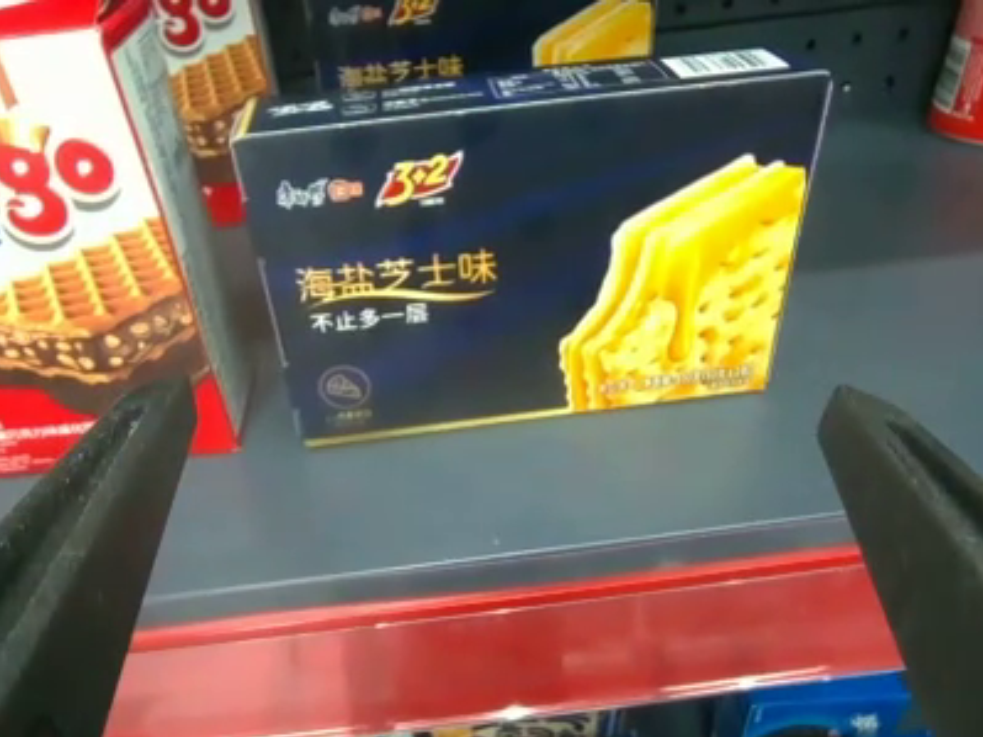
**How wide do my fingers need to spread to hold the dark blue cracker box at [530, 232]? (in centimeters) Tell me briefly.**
I'd put it at 9.8 cm.

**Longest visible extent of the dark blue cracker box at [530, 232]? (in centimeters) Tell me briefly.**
It comes to about 14.9 cm.

